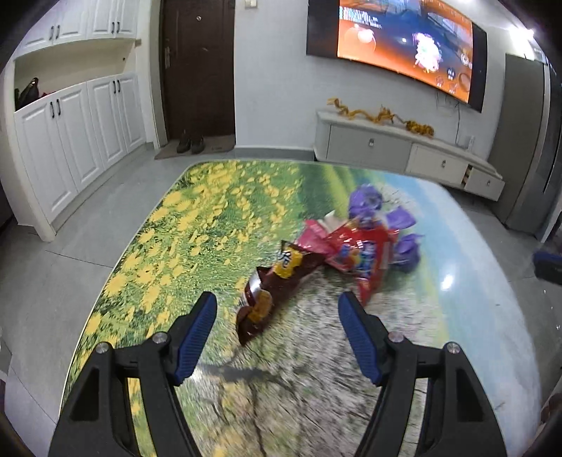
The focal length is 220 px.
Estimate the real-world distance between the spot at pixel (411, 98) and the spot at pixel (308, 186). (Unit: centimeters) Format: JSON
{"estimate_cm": 152.1}

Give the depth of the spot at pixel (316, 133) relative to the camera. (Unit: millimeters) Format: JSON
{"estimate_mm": 1369}

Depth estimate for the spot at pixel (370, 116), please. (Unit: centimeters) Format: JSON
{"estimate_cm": 120.3}

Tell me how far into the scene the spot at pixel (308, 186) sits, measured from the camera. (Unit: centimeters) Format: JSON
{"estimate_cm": 34.5}

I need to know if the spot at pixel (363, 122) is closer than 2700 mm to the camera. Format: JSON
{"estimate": true}

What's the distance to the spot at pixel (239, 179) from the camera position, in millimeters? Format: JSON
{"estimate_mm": 359}

